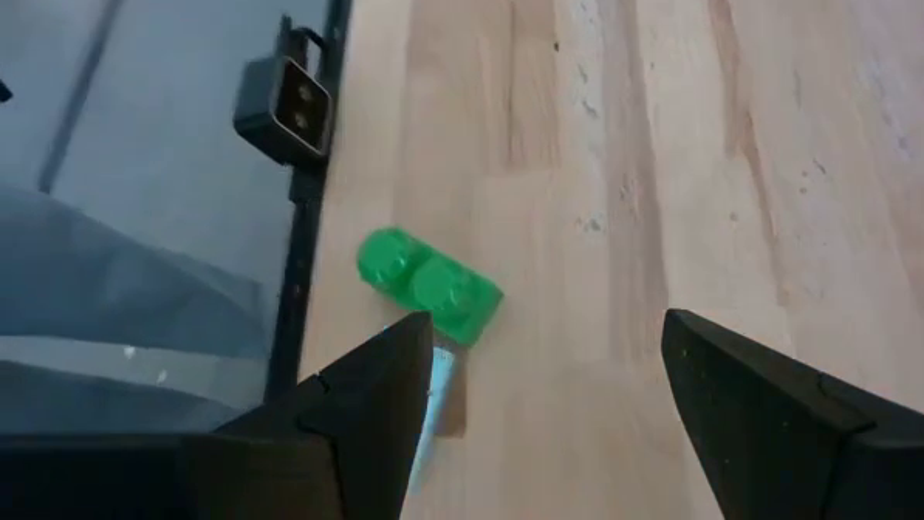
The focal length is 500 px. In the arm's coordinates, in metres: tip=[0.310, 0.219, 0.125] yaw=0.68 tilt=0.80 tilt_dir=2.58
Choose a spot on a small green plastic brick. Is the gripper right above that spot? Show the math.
Small green plastic brick: pixel (431, 285)
Spot straight below the gripper: (611, 390)
Error right in the picture ≈ -0.069 m
Error up in the picture ≈ 0.042 m
Picture right, in the arm's axes = (cos(yaw), sin(yaw)) = (cos(0.68), sin(0.68)) = (0.778, 0.629)
Picture up, in the arm's axes = (-sin(yaw), cos(yaw)) = (-0.629, 0.778)
Move = error right × picture right + error up × picture up = -0.069 × (0.778, 0.629) + 0.042 × (-0.629, 0.778) = (-0.080, -0.011) m
Target = tip + move = (0.310, 0.219) + (-0.080, -0.011) = (0.230, 0.208) m
Distance to move = √((-0.080)² + (-0.011)²) = 0.081 m
Lined up (within 0.02 m)? 0.081 ≥ 0.02, so no
